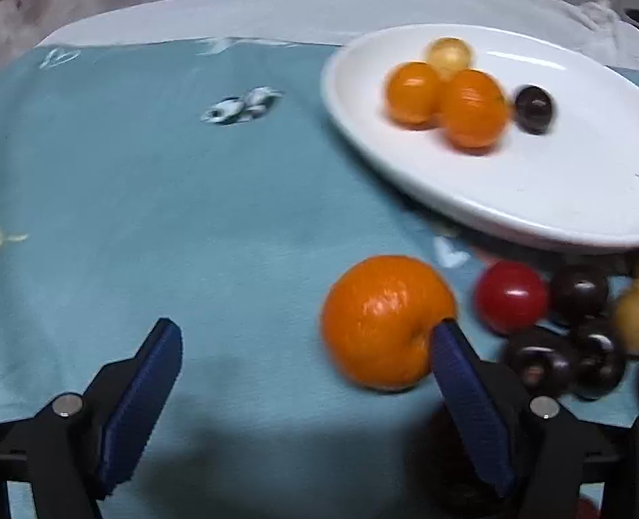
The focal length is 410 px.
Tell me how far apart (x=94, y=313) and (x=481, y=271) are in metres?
0.170

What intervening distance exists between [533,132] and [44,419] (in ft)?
0.937

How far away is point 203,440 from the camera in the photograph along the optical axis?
0.428 feet

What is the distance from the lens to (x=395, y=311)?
0.123 metres

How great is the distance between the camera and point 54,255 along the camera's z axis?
0.595 ft

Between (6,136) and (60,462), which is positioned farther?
(6,136)

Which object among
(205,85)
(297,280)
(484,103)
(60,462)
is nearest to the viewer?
(60,462)

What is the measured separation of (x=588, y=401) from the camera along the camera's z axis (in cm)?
13.1

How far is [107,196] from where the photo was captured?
0.690ft

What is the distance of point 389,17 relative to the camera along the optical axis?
40.0 centimetres

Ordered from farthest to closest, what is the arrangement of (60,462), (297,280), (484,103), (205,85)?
(205,85) > (484,103) > (297,280) > (60,462)

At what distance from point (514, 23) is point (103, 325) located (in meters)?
0.510

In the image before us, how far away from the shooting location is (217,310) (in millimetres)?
164

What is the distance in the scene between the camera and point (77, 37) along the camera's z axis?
0.426 metres

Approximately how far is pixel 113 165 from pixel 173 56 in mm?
163

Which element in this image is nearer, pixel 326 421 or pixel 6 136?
pixel 326 421

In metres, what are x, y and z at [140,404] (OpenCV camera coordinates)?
(-0.040, 0.034, 0.084)

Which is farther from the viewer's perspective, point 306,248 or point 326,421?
point 306,248

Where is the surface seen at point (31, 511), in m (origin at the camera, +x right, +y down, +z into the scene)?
(-0.097, 0.092, 0.098)

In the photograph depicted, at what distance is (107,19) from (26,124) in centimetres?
30.2

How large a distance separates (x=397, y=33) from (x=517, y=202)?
6.98 inches

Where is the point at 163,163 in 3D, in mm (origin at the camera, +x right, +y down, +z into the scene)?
(-92, -56, 228)

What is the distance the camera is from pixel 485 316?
14.9cm
